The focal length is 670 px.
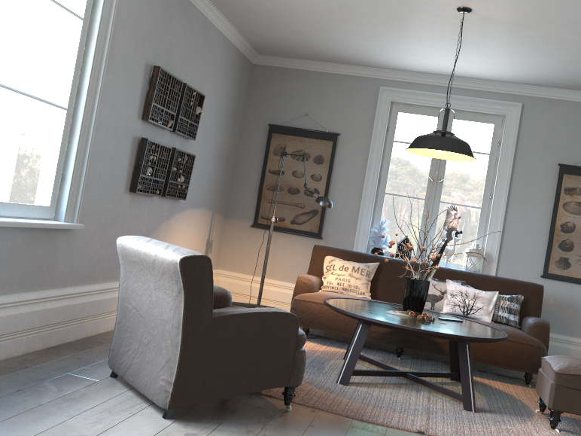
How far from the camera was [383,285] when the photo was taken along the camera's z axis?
6.30 meters

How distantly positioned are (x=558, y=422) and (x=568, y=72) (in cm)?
326

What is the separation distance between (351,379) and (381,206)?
8.92ft

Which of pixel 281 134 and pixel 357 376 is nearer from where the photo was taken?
pixel 357 376

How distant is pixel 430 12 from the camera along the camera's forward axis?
4.99 meters

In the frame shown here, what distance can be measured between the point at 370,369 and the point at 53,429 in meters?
2.78

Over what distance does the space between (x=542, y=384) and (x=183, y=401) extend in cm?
249

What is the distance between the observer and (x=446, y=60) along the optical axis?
20.5 ft

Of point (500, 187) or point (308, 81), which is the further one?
point (308, 81)

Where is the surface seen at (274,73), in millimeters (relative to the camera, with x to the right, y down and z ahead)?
(-177, -1585, 7268)

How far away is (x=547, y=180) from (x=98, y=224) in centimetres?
441

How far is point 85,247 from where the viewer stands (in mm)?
4443

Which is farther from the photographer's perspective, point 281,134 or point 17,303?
point 281,134

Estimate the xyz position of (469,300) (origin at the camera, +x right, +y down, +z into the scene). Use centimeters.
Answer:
(156, 72, 585)

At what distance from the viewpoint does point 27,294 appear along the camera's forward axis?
3.87 metres

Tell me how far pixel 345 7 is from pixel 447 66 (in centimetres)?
167

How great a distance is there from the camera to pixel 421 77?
22.6 feet

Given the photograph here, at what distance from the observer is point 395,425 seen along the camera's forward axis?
12.1 ft

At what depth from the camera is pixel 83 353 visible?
4126mm

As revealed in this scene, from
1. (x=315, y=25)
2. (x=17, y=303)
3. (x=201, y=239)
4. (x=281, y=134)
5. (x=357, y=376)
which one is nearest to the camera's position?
(x=17, y=303)

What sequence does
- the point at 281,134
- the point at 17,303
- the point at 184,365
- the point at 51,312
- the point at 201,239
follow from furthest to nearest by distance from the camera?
the point at 281,134, the point at 201,239, the point at 51,312, the point at 17,303, the point at 184,365

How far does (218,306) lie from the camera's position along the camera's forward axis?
13.1 ft

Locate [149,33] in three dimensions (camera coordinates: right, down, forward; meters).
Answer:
(-1.03, -1.34, 4.81)
